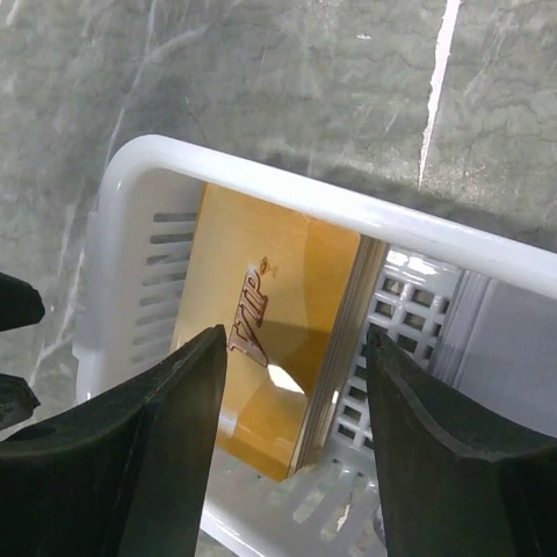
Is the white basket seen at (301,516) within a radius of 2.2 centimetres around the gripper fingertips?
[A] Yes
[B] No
B
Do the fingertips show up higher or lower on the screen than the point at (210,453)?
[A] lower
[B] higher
B
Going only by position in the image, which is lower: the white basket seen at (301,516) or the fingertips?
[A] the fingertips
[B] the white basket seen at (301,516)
B
